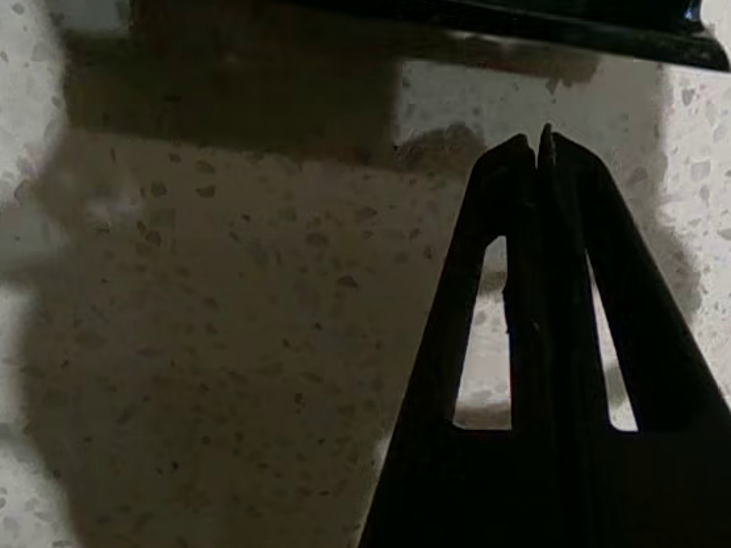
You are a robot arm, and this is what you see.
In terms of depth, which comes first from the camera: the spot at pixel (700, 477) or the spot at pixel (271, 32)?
The spot at pixel (700, 477)

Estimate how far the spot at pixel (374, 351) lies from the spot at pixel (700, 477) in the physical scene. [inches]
Roughly 4.7in

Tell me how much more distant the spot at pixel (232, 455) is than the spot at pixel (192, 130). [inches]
Roughly 1.4in

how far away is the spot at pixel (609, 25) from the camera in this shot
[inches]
Roughly 4.3in

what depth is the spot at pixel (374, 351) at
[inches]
Roughly 7.6in

